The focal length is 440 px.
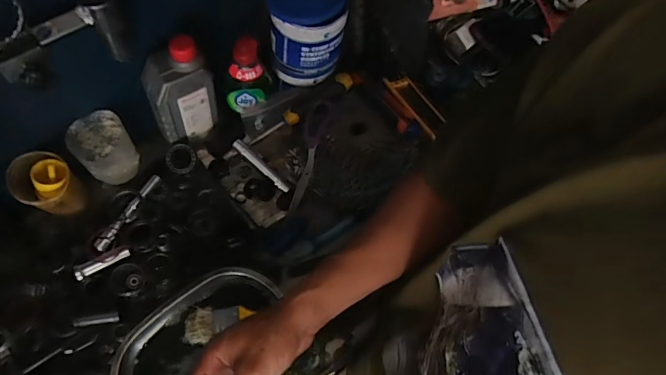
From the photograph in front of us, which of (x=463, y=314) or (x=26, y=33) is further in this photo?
(x=26, y=33)

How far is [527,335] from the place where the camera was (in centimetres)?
23.8

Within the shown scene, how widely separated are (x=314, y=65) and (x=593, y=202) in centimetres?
45.7

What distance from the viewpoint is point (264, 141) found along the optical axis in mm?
659

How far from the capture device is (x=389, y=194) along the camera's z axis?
0.621 metres

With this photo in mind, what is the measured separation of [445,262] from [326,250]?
28.4 centimetres

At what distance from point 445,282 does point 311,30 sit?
352 mm

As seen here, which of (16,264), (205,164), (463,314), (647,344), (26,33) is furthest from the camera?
(205,164)

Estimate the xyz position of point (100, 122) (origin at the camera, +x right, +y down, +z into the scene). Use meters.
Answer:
(-0.310, -0.087, 0.560)

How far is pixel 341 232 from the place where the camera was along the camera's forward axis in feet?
2.007

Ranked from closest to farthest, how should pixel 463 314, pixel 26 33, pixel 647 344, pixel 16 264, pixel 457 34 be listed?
pixel 647 344 → pixel 463 314 → pixel 26 33 → pixel 16 264 → pixel 457 34

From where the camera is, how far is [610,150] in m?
0.213

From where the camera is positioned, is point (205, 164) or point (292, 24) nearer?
point (292, 24)

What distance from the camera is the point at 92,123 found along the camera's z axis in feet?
1.819

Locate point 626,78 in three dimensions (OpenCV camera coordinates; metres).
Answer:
(0.132, -0.049, 0.215)

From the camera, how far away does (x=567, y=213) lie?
22.6 centimetres

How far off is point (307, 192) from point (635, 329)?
0.463m

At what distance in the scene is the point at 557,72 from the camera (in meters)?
0.247

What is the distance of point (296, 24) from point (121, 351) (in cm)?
44.1

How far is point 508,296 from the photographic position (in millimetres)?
253

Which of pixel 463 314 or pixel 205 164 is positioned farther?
pixel 205 164

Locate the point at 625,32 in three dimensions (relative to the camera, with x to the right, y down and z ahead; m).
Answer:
(0.132, -0.071, 0.217)

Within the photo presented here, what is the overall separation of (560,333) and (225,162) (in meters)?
0.511
